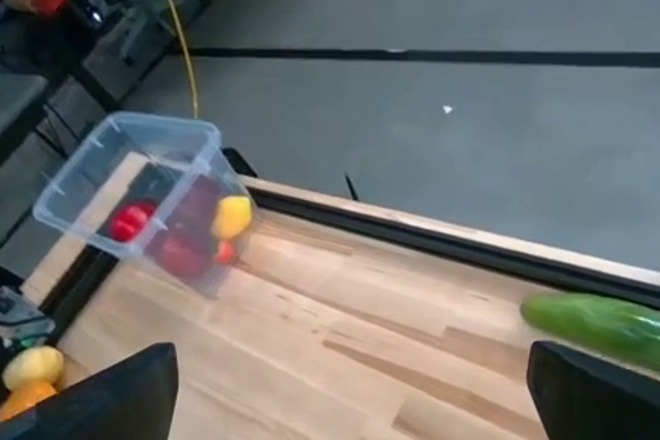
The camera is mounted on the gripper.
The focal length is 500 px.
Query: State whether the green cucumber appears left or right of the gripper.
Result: Right
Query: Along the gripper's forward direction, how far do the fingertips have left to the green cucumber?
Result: Approximately 0.248 m
